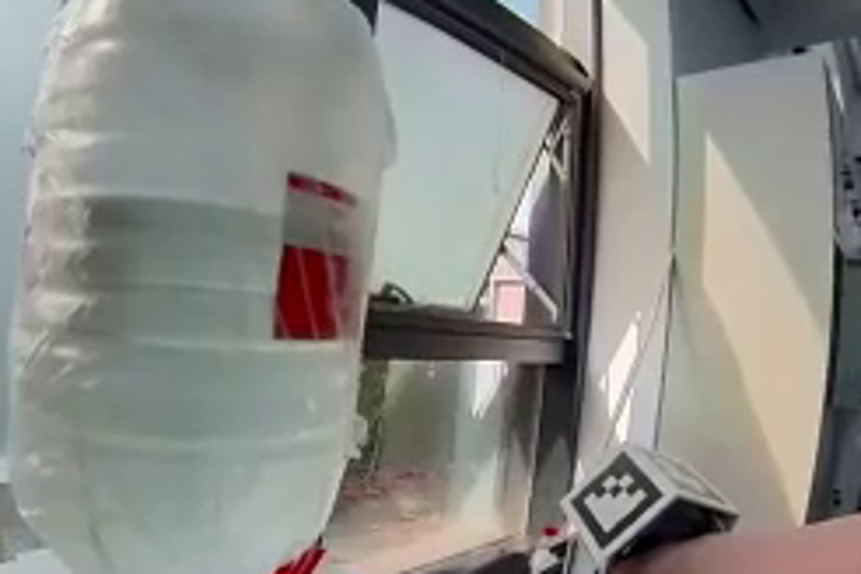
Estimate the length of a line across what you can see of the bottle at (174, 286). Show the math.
True size ≈ 22.5 cm
Edges: (17, 271), (362, 306)
Size in the image = √((362 − 17)² + (306 − 271)²) = 347 px
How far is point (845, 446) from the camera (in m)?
1.357
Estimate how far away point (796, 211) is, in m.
1.087
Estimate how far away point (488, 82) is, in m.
1.361
